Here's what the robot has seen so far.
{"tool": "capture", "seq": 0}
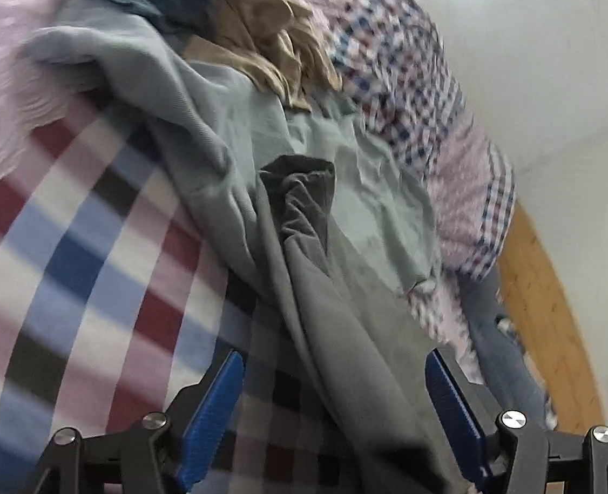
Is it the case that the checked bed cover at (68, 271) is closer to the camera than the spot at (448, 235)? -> yes
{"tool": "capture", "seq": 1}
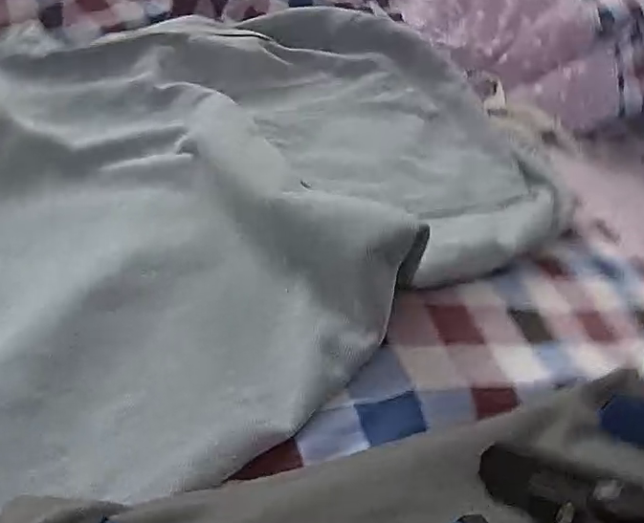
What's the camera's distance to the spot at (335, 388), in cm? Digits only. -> 20.7
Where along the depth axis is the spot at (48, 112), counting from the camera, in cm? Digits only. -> 30.7
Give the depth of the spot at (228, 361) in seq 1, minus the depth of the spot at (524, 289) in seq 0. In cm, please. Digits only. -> -96.5
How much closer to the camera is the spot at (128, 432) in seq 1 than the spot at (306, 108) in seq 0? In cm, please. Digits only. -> 25.5
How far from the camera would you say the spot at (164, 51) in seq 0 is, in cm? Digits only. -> 14.9
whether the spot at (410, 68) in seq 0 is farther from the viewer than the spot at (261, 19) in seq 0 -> yes
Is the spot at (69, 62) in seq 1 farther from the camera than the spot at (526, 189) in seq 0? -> no
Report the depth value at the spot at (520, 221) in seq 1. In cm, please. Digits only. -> 33.0
